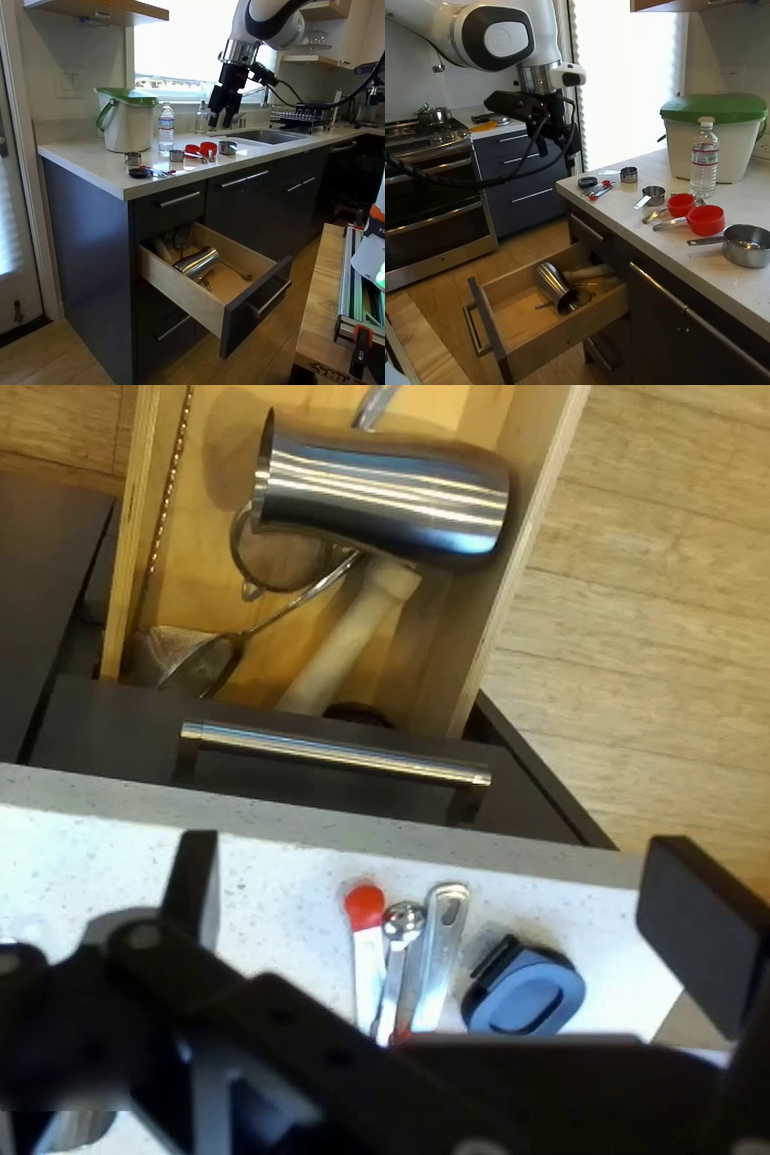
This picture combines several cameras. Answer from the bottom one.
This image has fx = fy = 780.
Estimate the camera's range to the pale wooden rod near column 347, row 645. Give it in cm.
From the viewpoint of this photo, the pale wooden rod near column 347, row 645 is 60.4 centimeters away.
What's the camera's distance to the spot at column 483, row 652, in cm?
In this image, the depth of the spot at column 483, row 652 is roughly 56.6 centimeters.
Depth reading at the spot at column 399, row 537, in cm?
Looking through the camera, the spot at column 399, row 537 is about 53.4 centimeters away.
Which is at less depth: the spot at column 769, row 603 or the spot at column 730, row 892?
Between the spot at column 769, row 603 and the spot at column 730, row 892, the one more in the foreground is the spot at column 730, row 892.
